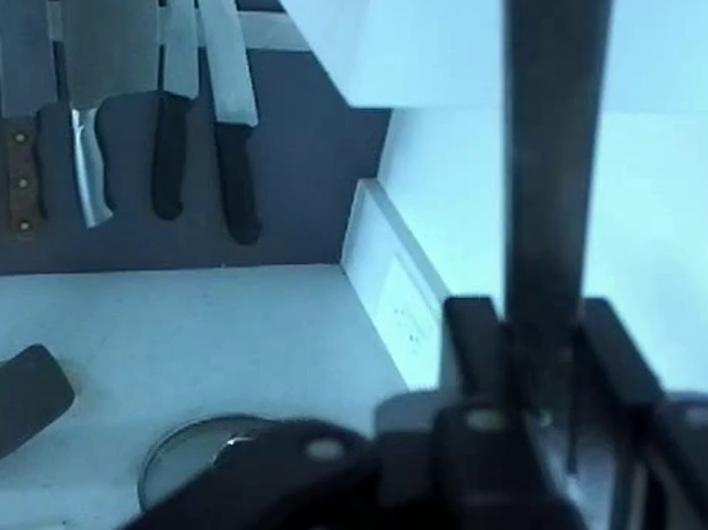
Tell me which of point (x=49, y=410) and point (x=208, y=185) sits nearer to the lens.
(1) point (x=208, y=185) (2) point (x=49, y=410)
2
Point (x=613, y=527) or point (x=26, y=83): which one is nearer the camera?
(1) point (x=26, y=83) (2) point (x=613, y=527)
2
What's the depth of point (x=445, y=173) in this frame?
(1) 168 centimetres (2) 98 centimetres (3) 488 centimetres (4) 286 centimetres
2
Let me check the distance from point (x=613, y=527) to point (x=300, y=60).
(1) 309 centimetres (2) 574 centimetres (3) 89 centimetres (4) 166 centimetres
3
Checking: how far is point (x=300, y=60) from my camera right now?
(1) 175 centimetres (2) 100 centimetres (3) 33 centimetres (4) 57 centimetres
2
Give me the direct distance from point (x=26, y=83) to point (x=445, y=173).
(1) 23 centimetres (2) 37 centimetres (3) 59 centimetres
2
